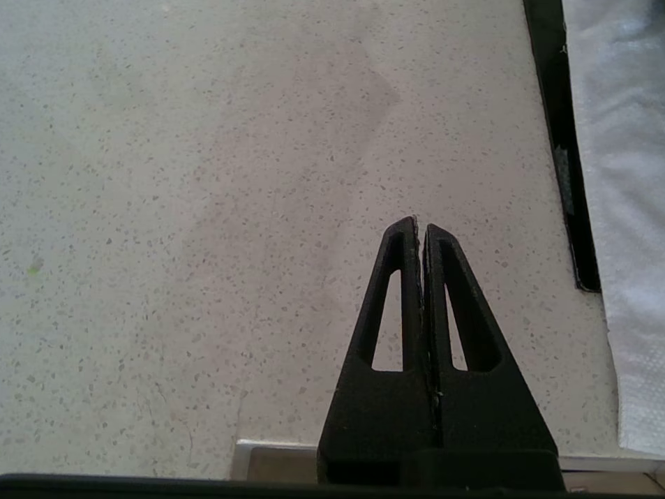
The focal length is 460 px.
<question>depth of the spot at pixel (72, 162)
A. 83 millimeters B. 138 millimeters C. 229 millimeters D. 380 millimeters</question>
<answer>D.</answer>
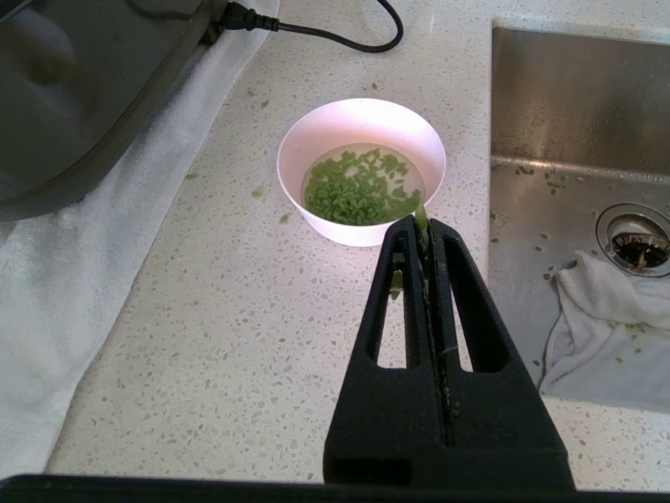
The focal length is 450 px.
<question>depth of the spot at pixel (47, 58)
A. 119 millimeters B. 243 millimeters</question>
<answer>B.</answer>
